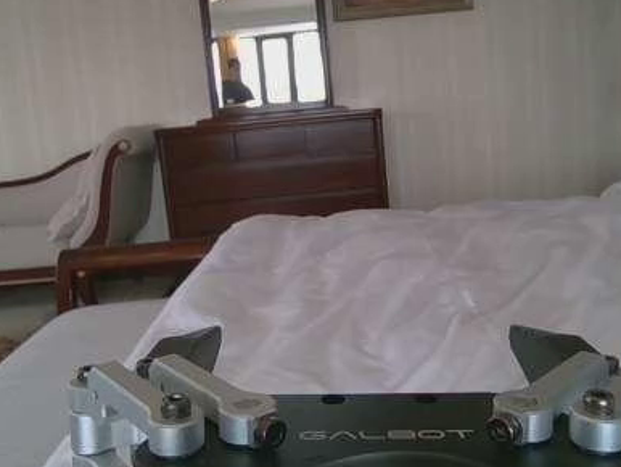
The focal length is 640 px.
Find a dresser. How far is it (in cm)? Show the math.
Location: (314, 161)
Endpoints: (164, 183), (382, 151)
Size in pixels = √((382 - 164)² + (183 - 151)²) = 220 px
True size ≈ 113.7 cm
Depth = focal length · true size / size in pixels = 640 · 113.7 / 220 = 330.8 cm
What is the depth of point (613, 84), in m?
3.734
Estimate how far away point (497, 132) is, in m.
3.759
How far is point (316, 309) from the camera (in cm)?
97.2
